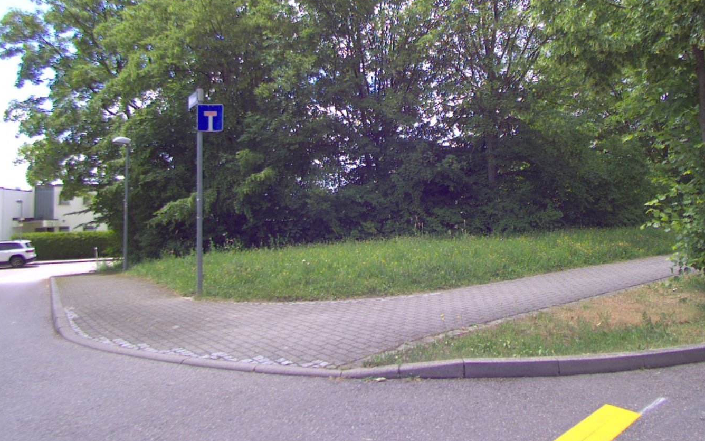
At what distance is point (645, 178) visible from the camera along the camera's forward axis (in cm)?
1796

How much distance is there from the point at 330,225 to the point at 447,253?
27.4 feet

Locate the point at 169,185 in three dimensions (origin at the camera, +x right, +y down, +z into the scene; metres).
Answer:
(-5.72, -1.08, 16.60)

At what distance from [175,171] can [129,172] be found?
185 centimetres

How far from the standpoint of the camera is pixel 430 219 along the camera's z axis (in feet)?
54.0

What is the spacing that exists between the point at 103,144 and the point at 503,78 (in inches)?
545

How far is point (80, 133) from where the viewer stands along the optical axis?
73.9 ft

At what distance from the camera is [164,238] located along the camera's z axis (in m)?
18.9

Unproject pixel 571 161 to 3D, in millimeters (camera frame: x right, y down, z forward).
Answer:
(7794, -1999, 18253)

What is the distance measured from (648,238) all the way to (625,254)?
2069 millimetres

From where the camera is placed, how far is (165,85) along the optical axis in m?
17.1

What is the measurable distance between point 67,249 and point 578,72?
1545 inches

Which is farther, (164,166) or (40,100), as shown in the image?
(40,100)

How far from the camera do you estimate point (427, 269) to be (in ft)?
27.8

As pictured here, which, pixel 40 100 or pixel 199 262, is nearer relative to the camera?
pixel 199 262

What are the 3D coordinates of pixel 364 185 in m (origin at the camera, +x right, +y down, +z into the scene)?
(0.40, -1.12, 17.17)

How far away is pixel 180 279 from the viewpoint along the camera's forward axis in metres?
9.63

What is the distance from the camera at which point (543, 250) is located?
10044 mm

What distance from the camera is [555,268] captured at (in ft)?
30.8

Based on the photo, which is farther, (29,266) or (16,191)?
(16,191)

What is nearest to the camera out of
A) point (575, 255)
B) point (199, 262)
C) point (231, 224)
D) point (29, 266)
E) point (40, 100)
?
point (575, 255)

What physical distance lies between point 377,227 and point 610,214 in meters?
8.50

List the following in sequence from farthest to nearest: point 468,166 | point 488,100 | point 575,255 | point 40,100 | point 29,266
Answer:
point 29,266 → point 40,100 → point 468,166 → point 488,100 → point 575,255
